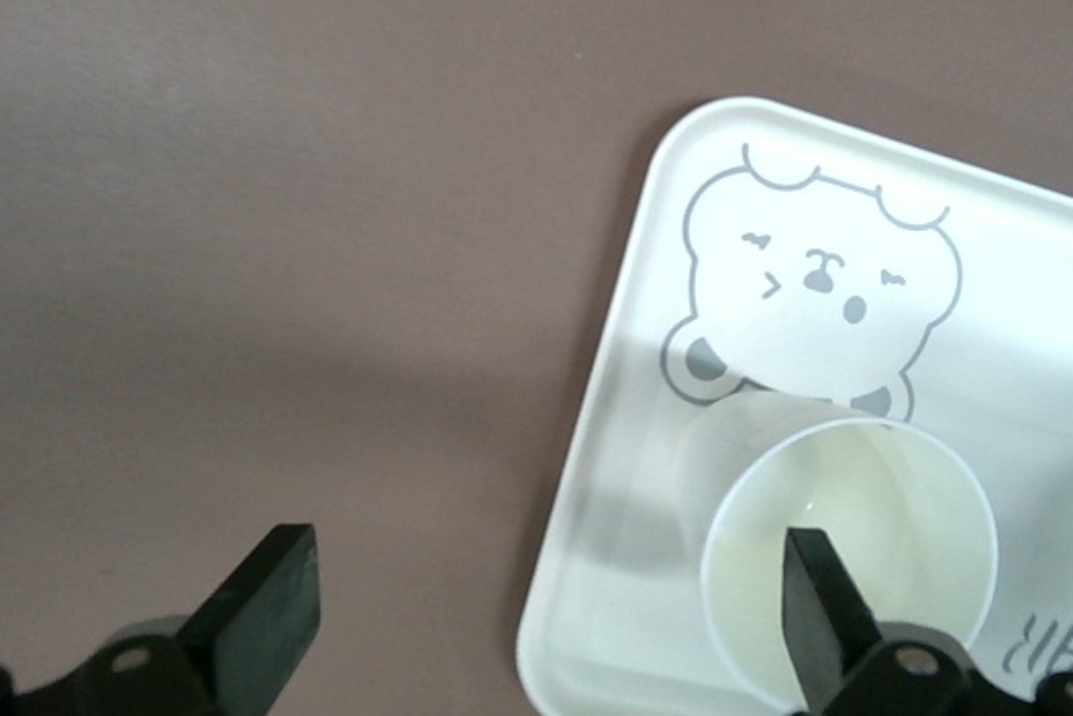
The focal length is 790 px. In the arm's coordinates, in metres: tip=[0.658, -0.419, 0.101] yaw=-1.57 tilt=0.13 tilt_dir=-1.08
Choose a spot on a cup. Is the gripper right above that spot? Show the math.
Cup: pixel (845, 457)
Spot straight below the gripper: (533, 447)
Offset right in the image ≈ 0.106 m
Offset up in the image ≈ -0.006 m
Image right, in the arm's axes = (cos(yaw), sin(yaw)) = (cos(-1.57), sin(-1.57)) = (0.001, -1.000)
Image up, in the arm's axes = (-sin(yaw), cos(yaw)) = (1.000, 0.001)
Move = offset right × image right + offset up × image up = 0.106 × (0.001, -1.000) + (-0.006) × (1.000, 0.001) = (-0.006, -0.106) m
Goal = tip + move = (0.658, -0.419) + (-0.006, -0.106) = (0.652, -0.525) m
Length of the move = √((-0.006)² + (-0.106)²) = 0.106 m
Lined up (within 0.02 m)? 0.106 ≥ 0.02, so no
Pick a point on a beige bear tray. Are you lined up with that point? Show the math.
Beige bear tray: pixel (819, 258)
Spot straight below the gripper: (533, 447)
Offset right in the image ≈ 0.099 m
Offset up in the image ≈ 0.063 m
Image right, in the arm's axes = (cos(yaw), sin(yaw)) = (cos(-1.57), sin(-1.57)) = (0.001, -1.000)
Image up, in the arm's axes = (-sin(yaw), cos(yaw)) = (1.000, 0.001)
Move = offset right × image right + offset up × image up = 0.099 × (0.001, -1.000) + 0.063 × (1.000, 0.001) = (0.063, -0.099) m
Goal = tip + move = (0.658, -0.419) + (0.063, -0.099) = (0.721, -0.518) m
Length of the move = √(0.063² + (-0.099)²) = 0.117 m
Lined up (within 0.02 m)? 0.117 ≥ 0.02, so no
